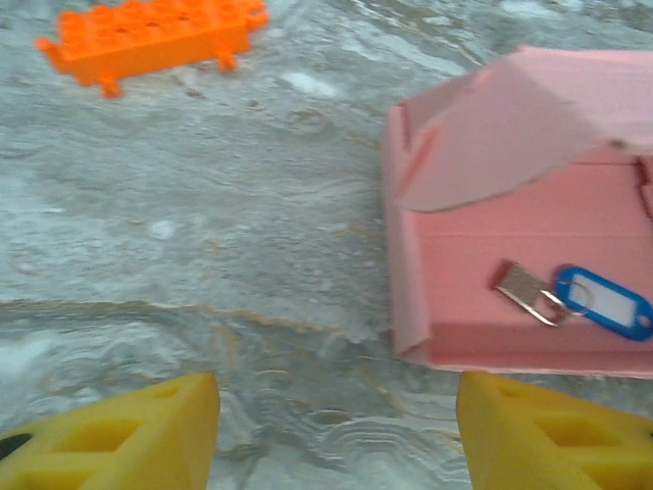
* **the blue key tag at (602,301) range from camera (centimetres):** 18
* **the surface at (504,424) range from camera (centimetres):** 7
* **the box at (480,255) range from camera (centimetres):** 19
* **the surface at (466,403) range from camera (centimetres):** 9
